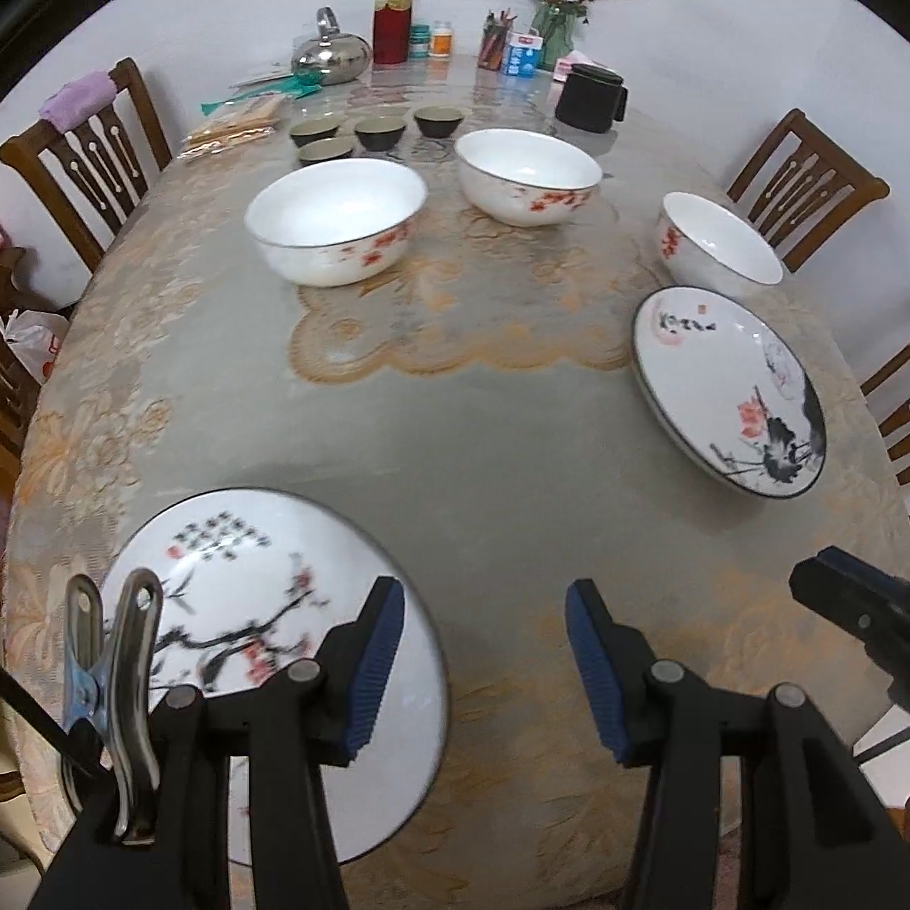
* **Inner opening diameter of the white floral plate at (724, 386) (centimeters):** 17.3
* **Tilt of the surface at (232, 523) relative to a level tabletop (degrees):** 46
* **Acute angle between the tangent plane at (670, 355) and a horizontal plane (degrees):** 10
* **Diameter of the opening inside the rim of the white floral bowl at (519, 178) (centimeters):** 11.8
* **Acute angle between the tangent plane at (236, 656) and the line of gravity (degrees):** 89
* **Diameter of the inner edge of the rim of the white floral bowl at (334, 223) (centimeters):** 11.7
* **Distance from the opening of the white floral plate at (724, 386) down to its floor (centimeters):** 2.5
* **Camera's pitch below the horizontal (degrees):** 64
